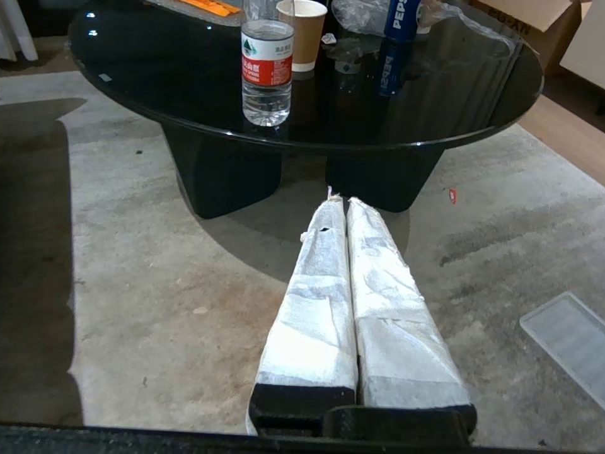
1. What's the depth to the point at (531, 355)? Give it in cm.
82.0 cm
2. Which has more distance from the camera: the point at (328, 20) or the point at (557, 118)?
the point at (557, 118)
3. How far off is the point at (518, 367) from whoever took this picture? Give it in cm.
79.8 cm
